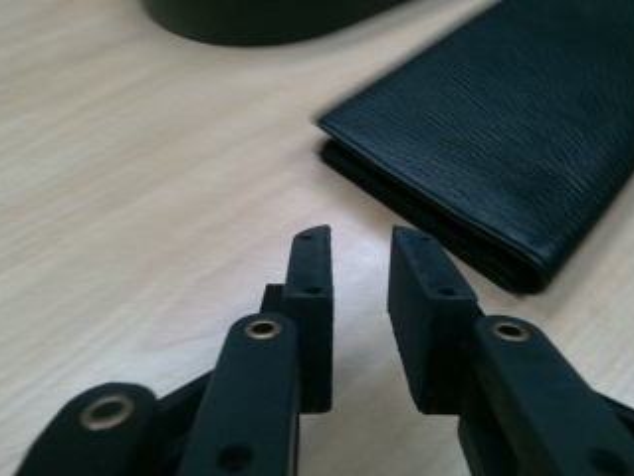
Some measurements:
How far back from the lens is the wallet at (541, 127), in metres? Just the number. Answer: 0.152
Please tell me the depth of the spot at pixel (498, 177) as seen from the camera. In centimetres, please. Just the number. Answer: 13.9
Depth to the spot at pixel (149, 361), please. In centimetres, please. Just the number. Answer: 12.2
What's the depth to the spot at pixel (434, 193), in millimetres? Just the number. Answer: 136
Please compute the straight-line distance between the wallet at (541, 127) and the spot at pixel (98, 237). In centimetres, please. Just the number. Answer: 16.0
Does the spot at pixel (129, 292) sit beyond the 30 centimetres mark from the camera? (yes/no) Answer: no
